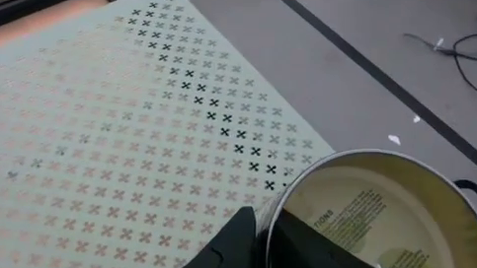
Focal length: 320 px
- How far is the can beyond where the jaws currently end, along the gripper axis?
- 12 millimetres.
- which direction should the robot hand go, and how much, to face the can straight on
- 41 millimetres to the right and 3 millimetres up.
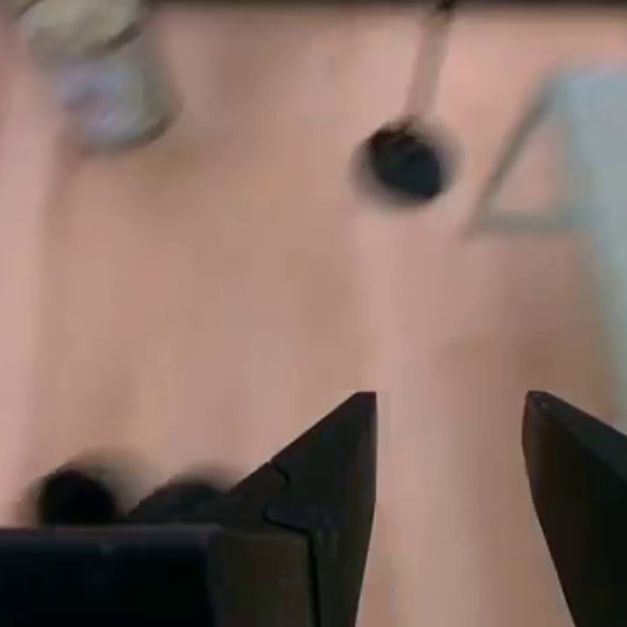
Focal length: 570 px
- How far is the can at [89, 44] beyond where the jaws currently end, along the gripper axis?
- 248 millimetres.
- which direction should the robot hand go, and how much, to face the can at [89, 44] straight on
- 181 millimetres to the left and 89 millimetres up.
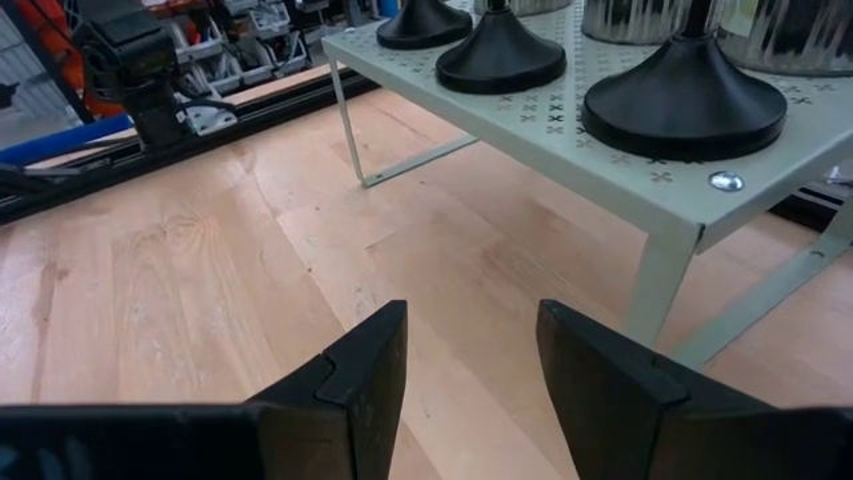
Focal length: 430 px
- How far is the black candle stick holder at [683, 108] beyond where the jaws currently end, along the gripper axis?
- 52 millimetres.
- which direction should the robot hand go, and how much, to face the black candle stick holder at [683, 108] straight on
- 72 millimetres to the right and 48 millimetres up.
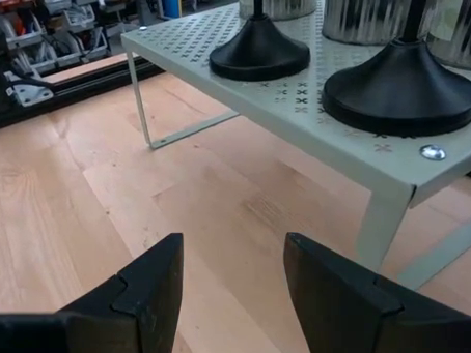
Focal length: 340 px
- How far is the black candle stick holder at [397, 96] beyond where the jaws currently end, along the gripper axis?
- 52 millimetres.
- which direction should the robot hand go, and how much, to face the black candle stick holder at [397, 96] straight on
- 73 millimetres to the right and 43 millimetres up.
